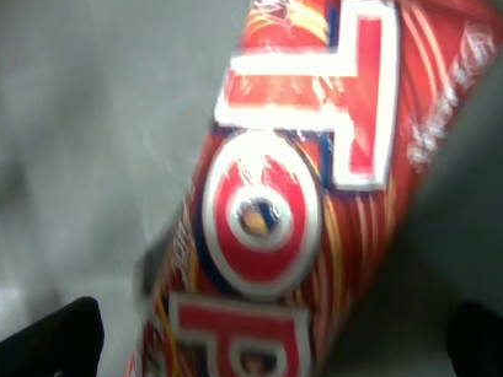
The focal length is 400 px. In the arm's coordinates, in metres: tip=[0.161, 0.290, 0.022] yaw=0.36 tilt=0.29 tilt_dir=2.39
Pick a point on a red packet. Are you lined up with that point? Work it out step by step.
Red packet: at (295, 204)
Spot straight below the gripper: (269, 320)
Offset right in the picture: about 0.006 m
Offset up in the picture: about 0.033 m
Picture right, in the arm's axes = (cos(yaw), sin(yaw)) = (cos(0.36), sin(0.36)) = (0.936, 0.352)
Picture up, in the arm's axes = (-sin(yaw), cos(yaw)) = (-0.352, 0.936)
Move = offset right * picture right + offset up * picture up = 0.006 * (0.936, 0.352) + 0.033 * (-0.352, 0.936) = (-0.006, 0.033) m
New position = tip + move = (0.161, 0.290) + (-0.006, 0.033) = (0.155, 0.323) m
Distance to move = sqrt((-0.006)^2 + 0.033^2) = 0.034 m
Lined up (within 0.02 m)? 0.034 >= 0.02, so no
